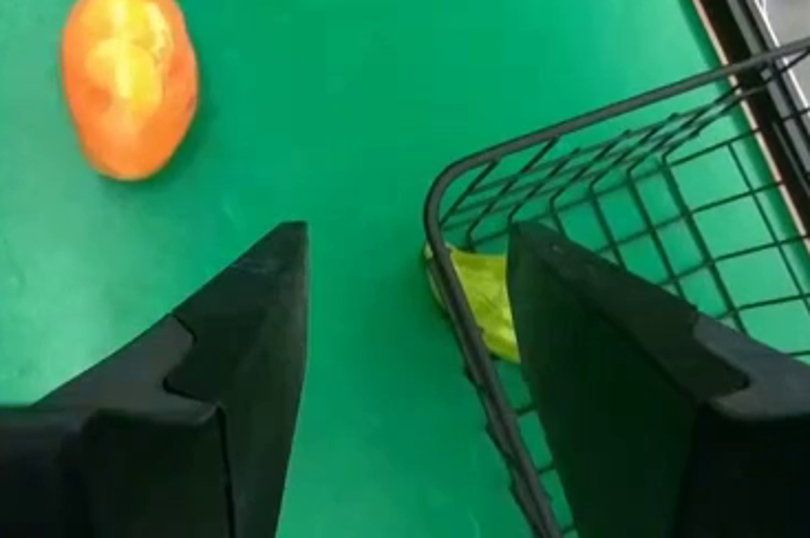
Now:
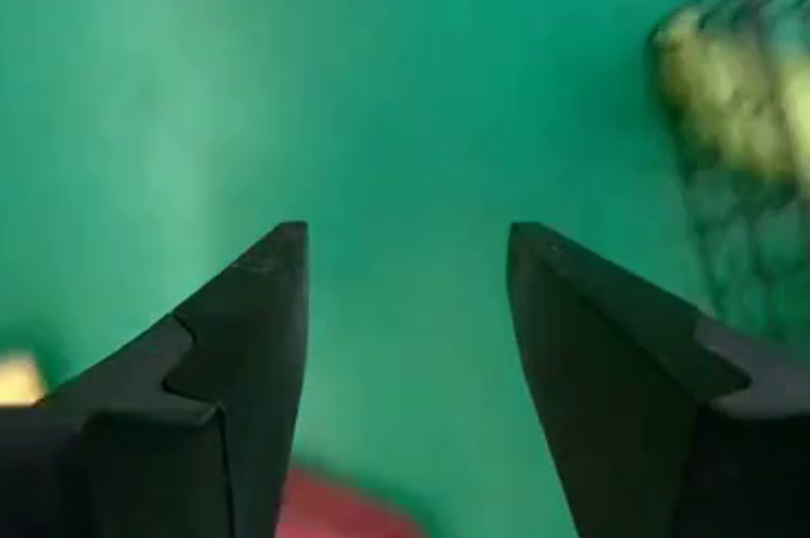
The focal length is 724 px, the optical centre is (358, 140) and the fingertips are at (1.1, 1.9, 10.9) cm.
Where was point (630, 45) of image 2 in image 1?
[406, 259]
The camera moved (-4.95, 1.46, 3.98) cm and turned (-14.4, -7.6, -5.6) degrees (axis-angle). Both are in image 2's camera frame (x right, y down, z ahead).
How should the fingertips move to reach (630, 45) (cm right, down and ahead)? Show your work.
Same point in image 1: (406, 259)
Lens distortion: small
With the camera's turn undone = (406, 259) rotated by (14.4, 7.6, 5.6) degrees = (500, 85)
Shift in x = 500 - 630 = -130 px
Pixels from centre = 500 - 358 = 142 px
Depth = (focal length * move right - pixels from centre * move ahead) / shift = (724 * (-4.95) - 142 * 3.98) / (-130) = (-3583.8 - 565.16) / (-130) = -4148.96 / (-130) = 31.9 cm
Right of the camera = (x - centre x) * depth / focal length = (630 - 358) * 31.9 / 724 = 12.0 cm
Down from the camera = (y - centre y) * depth / focal length = (45 - 140) * 31.9 / 724 = -4.2 cm
Offset = (right, down, depth) - fingertips = (12.0, -4.2, 31.9) - (1.1, 1.9, 10.9) = (10.9, -6.1, 21.0) cm
Between the fingers? no
